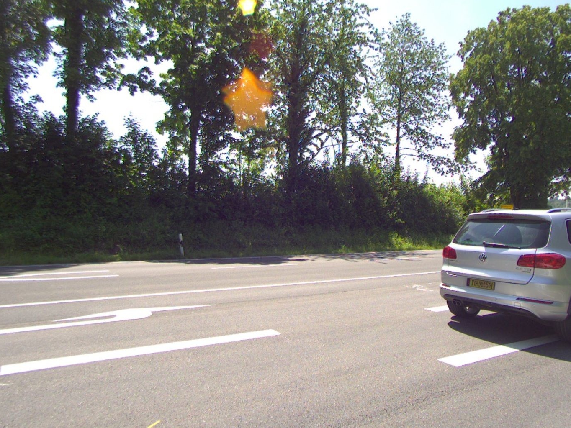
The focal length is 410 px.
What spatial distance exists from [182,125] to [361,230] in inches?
490

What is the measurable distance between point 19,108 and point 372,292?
17.6 metres

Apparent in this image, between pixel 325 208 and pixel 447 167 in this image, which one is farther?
pixel 447 167

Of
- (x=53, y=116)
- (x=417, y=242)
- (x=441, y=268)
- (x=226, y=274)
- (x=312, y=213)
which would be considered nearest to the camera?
(x=441, y=268)

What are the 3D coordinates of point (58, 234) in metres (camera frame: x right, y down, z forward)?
(-9.02, 0.77, 16.19)

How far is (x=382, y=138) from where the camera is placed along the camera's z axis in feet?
85.7

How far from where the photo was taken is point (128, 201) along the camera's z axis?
18962 mm

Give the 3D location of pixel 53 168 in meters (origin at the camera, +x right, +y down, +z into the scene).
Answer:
(-9.66, -1.81, 16.98)

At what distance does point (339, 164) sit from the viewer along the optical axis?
2861 cm

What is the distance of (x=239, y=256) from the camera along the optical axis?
15447 millimetres

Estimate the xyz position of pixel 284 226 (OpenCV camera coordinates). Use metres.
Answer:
(-0.04, 0.64, 22.70)

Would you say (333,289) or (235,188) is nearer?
(333,289)

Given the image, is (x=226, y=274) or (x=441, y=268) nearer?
(x=441, y=268)

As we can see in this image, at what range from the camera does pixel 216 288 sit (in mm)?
8204

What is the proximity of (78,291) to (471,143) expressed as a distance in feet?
108

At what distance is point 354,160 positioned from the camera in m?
28.7

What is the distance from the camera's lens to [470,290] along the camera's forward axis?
16.0 feet

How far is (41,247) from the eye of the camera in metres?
15.5

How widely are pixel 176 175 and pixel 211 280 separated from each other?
13327mm

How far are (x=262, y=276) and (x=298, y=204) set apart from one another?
14469 millimetres

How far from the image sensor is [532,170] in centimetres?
3219

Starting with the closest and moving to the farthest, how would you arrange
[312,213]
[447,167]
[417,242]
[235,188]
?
[417,242] < [235,188] < [312,213] < [447,167]

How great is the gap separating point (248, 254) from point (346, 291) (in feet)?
29.1
